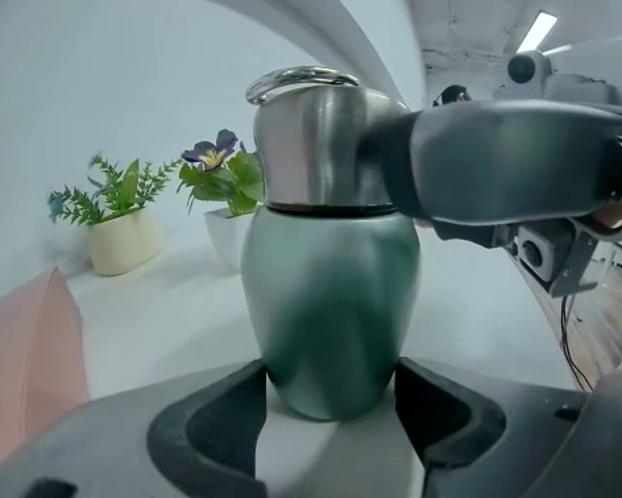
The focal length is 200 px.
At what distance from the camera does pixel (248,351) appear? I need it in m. 0.13 m
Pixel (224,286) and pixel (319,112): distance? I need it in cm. 21 cm
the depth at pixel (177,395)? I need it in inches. 4 in
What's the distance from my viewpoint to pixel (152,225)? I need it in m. 0.29 m
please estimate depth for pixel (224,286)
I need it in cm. 21 cm
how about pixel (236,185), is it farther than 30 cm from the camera No
